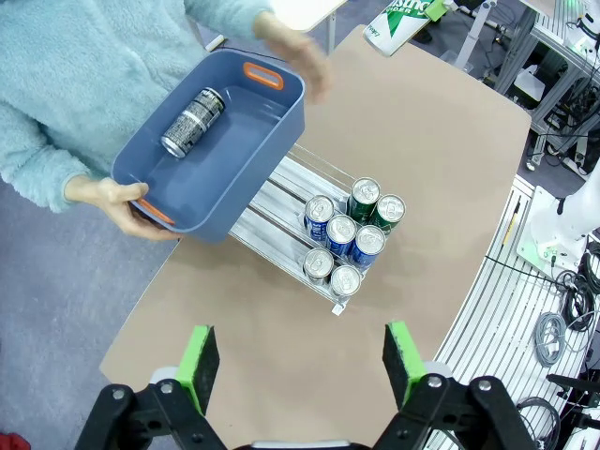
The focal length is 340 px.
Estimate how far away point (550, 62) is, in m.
1.530
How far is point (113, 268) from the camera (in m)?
1.605
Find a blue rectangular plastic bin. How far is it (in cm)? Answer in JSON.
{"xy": [202, 191], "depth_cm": 54.6}
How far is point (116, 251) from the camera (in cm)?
163.3
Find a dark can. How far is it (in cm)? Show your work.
Location: (340, 227)
Endpoints: (326, 235), (354, 235)
Apparent size = 354 - 326 = 28 px
Actual size ≈ 4.7 cm
Distance = focal length × actual size / apparent size = 340 × 4.7 / 28 = 57.1 cm
